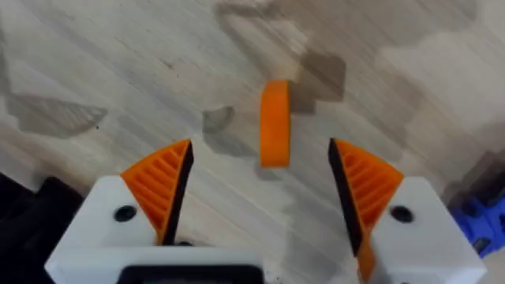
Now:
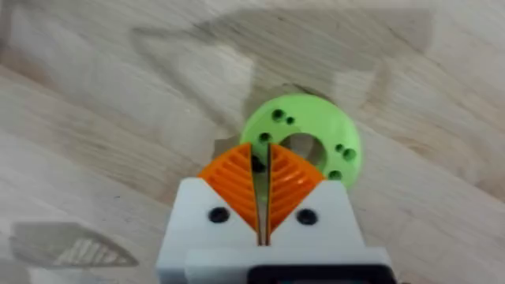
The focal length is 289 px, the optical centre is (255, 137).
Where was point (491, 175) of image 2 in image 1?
out of view
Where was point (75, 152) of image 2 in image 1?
out of view
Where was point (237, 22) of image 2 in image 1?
out of view
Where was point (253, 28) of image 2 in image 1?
out of view
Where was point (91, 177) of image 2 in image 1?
out of view
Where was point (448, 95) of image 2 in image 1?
out of view
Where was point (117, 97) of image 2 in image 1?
out of view
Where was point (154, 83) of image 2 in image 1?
out of view
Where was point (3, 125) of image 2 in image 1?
out of view
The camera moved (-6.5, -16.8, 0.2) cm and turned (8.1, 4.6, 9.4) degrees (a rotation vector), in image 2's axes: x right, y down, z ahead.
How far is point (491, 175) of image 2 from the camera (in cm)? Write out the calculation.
In image 1: out of view, so can't triangulate
Estimated depth ≈ 23.2 cm
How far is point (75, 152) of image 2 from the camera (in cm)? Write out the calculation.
In image 1: out of view, so can't triangulate
Estimated depth ≈ 22.3 cm
